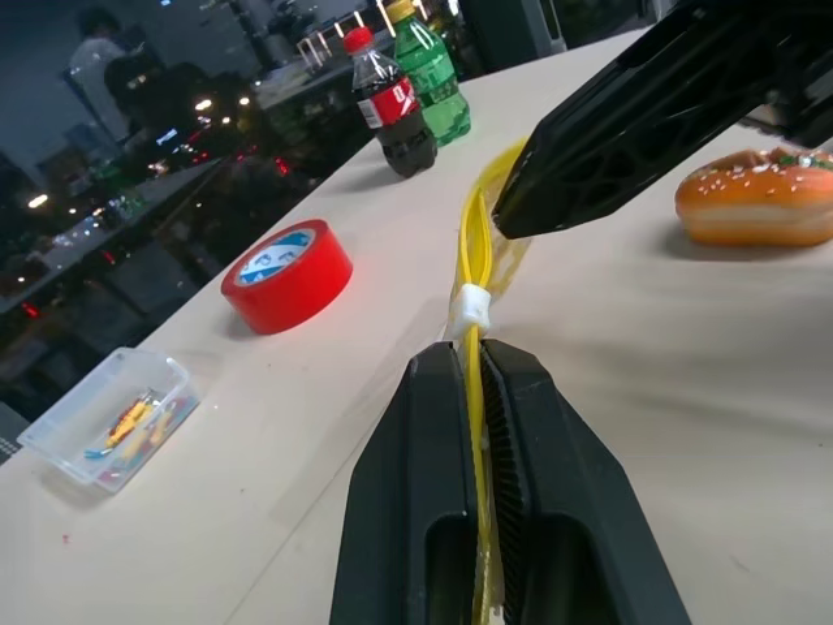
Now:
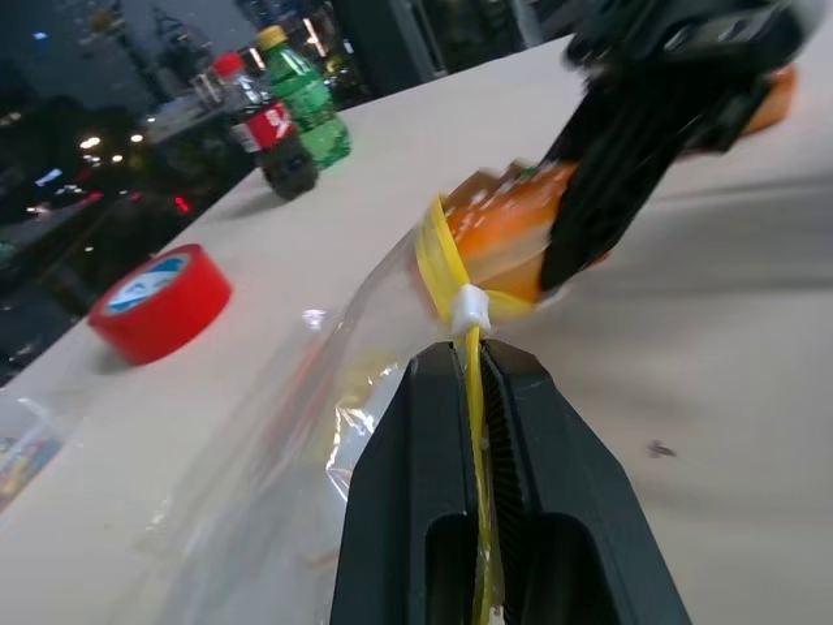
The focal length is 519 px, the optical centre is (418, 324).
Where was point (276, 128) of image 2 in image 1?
[401, 104]
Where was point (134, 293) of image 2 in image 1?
[261, 264]
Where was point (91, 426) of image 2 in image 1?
[222, 389]
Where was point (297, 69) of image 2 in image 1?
[424, 43]
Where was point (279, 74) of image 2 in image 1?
[405, 48]
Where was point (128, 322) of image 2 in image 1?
[256, 293]
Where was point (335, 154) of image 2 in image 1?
[454, 131]
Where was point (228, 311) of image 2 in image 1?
[348, 290]
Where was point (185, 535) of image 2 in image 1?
[320, 513]
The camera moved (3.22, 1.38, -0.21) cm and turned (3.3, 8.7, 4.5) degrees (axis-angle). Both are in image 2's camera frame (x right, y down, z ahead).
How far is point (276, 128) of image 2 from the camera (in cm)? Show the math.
Same point in image 1: (401, 104)
Lens distortion: small
Corrected for the turn = (401, 104) rotated by (-3.3, -8.7, -4.5) degrees = (306, 140)
Disparity in x = 306 - 276 = 30 px
Pixels from centre = 306 - 418 = -112 px
Depth = (focal length × move right - pixels from centre × move ahead) / disparity = (519 × 3.22 - (-112) × (-0.21)) / 30 = (1671.18 - 23.52) / 30 = 1647.66 / 30 = 54.9 cm
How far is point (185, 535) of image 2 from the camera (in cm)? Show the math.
Same point in image 1: (320, 513)
Lens distortion: small
Corrected for the turn = (320, 513) rotated by (-3.3, -8.7, -4.5) degrees = (250, 567)
Disparity in x = 250 - 185 = 65 px
Pixels from centre = 250 - 418 = -168 px
Depth = (focal length × move right - pixels from centre × move ahead) / disparity = (519 × 3.22 - (-168) × (-0.21)) / 65 = (1671.18 - 35.28) / 65 = 1635.9 / 65 = 25.2 cm
